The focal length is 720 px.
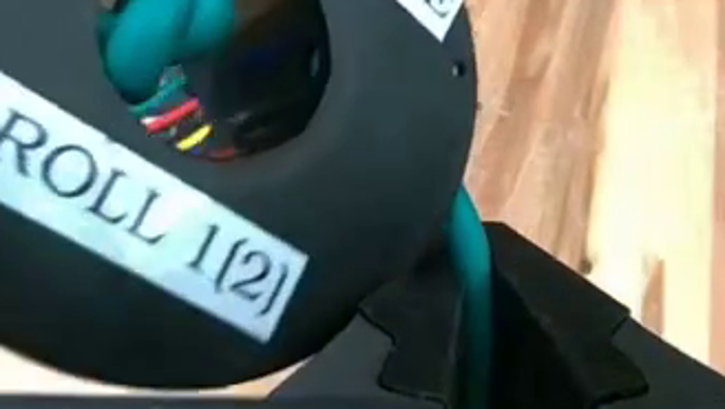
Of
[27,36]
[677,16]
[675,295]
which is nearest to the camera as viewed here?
[27,36]

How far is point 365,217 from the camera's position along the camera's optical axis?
79 mm

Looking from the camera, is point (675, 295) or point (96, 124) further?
point (675, 295)

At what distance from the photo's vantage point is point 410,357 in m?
0.07

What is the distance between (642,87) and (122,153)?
324mm

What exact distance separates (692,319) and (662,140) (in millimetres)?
91

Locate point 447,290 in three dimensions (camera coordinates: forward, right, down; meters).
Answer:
(0.081, 0.010, 0.009)

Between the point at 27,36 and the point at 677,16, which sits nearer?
the point at 27,36

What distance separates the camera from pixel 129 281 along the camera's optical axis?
70 mm

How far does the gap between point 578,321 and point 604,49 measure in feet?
1.06

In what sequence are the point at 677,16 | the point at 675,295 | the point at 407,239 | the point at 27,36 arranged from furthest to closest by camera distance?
the point at 677,16 > the point at 675,295 > the point at 407,239 > the point at 27,36

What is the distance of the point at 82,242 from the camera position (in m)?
0.07

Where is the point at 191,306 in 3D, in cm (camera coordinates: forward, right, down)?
(7.2, -1.7, 1.0)

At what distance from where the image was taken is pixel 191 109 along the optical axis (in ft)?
0.25

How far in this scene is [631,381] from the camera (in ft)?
0.20

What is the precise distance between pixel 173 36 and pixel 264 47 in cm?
1.1

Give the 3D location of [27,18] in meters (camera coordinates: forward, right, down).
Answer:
(0.063, -0.030, -0.017)

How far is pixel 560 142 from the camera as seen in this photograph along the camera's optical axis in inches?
13.05

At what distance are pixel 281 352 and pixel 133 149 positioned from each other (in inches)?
1.04

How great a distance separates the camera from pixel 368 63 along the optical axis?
79 mm

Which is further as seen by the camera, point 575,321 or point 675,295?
point 675,295

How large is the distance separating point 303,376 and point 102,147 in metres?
0.03

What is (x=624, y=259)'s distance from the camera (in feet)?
0.95
